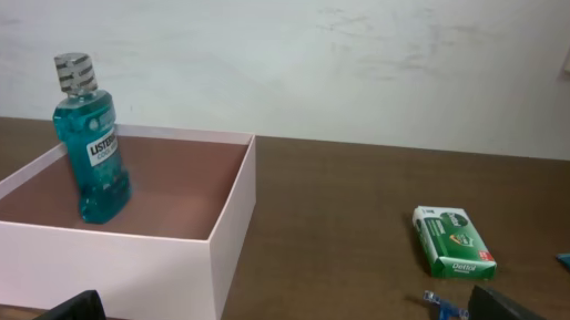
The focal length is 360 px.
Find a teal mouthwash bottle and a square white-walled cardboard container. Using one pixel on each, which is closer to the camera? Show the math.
Teal mouthwash bottle: pixel (84, 113), depth ~ 34.0 cm
Square white-walled cardboard container: pixel (161, 278), depth ~ 25.9 cm
Compare the depths: 25.9 < 34.0
Closer to the camera: square white-walled cardboard container
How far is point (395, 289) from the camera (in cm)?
33.0
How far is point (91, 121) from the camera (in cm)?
34.5
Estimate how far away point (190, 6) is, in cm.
55.0
